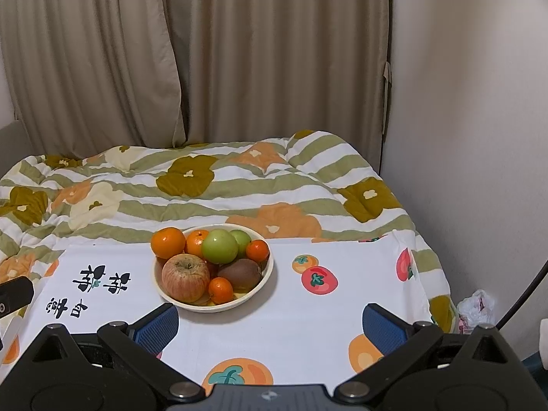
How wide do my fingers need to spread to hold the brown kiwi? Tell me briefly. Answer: Something like 5.1 centimeters.
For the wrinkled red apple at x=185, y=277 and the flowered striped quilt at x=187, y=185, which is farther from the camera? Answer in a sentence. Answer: The flowered striped quilt, it's more distant.
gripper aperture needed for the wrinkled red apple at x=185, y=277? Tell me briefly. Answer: 7.1 centimeters
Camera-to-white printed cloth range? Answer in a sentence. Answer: It's 40.4 centimeters away.
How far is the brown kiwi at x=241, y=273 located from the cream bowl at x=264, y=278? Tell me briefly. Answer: Just about 3.6 centimeters.
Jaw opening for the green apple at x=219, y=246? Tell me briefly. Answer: About 5.5 centimeters, judging by the image.
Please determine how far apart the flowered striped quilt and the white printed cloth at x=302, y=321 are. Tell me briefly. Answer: Around 81.3 centimeters.
